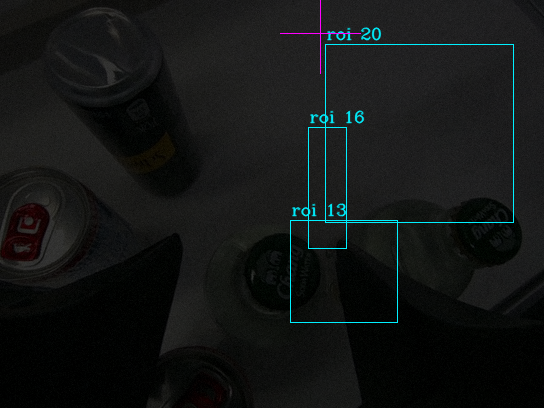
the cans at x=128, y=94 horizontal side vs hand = Left.
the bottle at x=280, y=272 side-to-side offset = Right: 0.010 metres.
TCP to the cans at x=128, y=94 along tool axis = 0.057 metres.
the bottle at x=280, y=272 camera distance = 0.113 metres.
